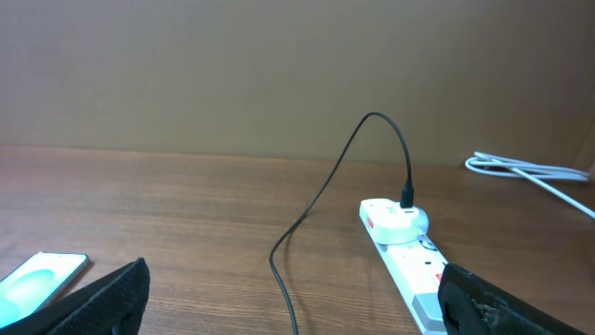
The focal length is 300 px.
Question: Cutting the photo along a vertical line between the phone and the white adapter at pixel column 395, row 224, which half, left or right, would the white adapter end up in?
Answer: right

Question: The phone would vanish from the frame earliest under a pan in which direction, right or left?
Answer: right

Question: Scanning this photo from top to bottom, which of the white adapter or the phone do you reach last?
Answer: the phone

